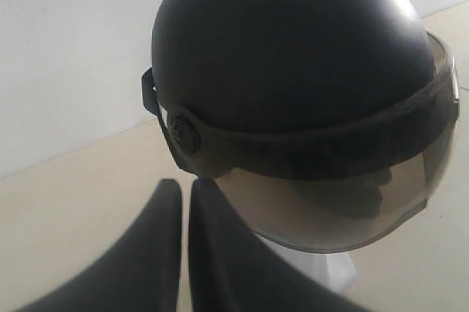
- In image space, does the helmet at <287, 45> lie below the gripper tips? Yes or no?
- No.
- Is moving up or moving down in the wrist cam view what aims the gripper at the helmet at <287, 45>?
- Up.
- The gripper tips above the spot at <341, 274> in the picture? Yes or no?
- Yes.
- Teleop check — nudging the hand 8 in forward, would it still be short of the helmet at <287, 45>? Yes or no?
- No.
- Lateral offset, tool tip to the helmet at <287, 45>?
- Right: 2.1 in.
